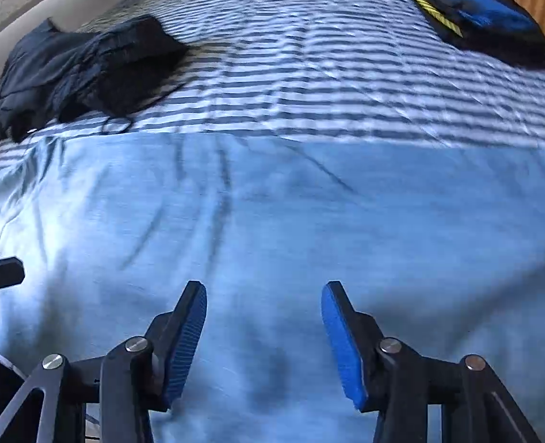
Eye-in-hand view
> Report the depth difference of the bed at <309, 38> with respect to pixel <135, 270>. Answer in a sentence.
From the viewpoint, the bed at <309, 38> is farther than pixel <135, 270> by approximately 13.7 cm.
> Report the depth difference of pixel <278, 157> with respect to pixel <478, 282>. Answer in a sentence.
From the viewpoint, pixel <278, 157> is farther than pixel <478, 282> by approximately 7.5 cm.
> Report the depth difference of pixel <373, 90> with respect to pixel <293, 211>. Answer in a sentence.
From the viewpoint, pixel <373, 90> is farther than pixel <293, 211> by approximately 6.1 cm.
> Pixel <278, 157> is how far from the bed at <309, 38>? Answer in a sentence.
The segment joining the bed at <309, 38> and pixel <278, 157> has a length of 21.7 cm.
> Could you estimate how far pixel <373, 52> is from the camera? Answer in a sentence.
Relative to the camera, pixel <373, 52> sits at a depth of 29.6 cm.
